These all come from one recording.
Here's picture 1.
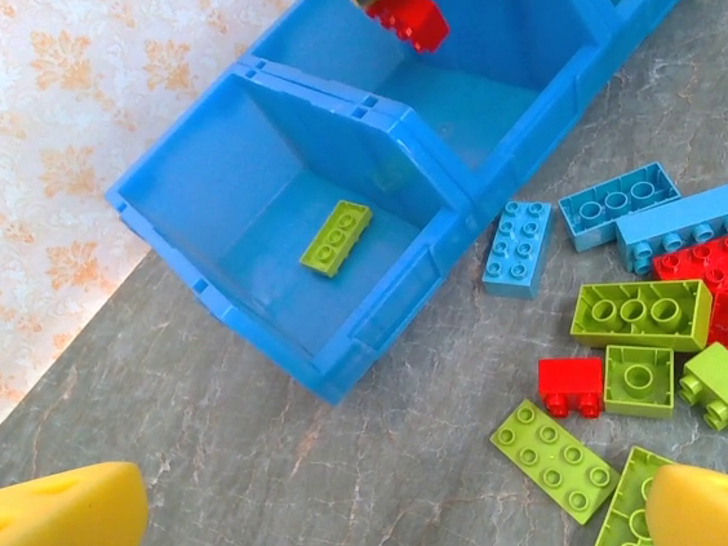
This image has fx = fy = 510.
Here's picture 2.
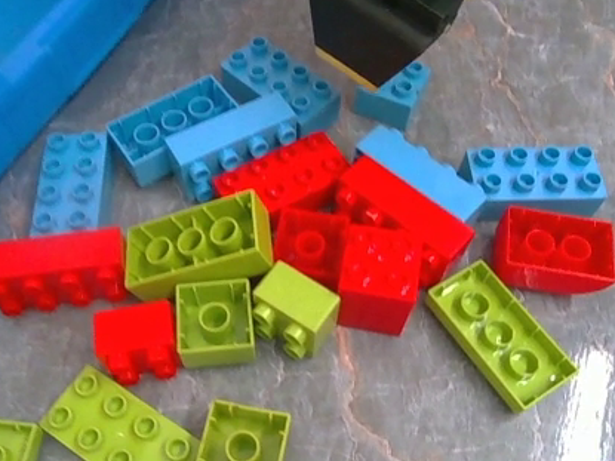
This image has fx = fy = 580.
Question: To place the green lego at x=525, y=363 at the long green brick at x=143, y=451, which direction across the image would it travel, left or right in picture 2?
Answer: left

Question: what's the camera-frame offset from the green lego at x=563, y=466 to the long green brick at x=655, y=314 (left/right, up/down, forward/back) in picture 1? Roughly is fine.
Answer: 5 cm right / 8 cm up / 0 cm forward

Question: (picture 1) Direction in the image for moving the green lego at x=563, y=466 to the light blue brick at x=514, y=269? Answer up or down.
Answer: up

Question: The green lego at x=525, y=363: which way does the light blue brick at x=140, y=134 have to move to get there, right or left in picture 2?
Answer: right

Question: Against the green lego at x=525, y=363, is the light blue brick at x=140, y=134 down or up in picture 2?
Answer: up

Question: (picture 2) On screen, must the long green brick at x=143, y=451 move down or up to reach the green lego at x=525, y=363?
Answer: up

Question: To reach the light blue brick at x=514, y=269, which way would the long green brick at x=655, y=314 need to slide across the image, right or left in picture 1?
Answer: left

